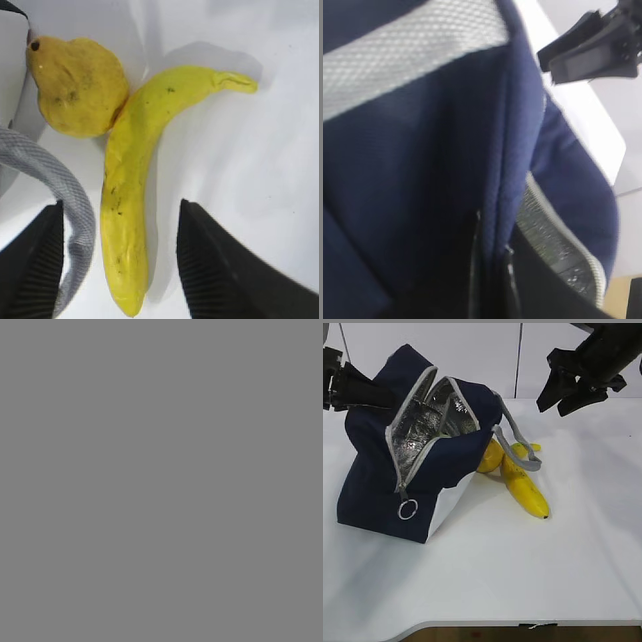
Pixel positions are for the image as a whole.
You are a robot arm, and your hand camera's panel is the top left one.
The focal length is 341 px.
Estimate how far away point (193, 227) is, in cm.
9.9
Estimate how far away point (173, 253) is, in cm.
26.8
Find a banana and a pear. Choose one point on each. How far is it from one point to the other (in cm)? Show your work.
Banana: pixel (131, 196), depth: about 24.1 cm
Pear: pixel (80, 86), depth: about 22.9 cm
Difference in the image plane: about 8.2 cm
Depth difference = 24.1 - 22.9 = 1.2 cm
Total distance = sqrt(difference in the image plane^2 + depth difference^2) = sqrt(8.2^2 + 1.2^2) = 8.3 cm
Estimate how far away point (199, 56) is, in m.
0.256
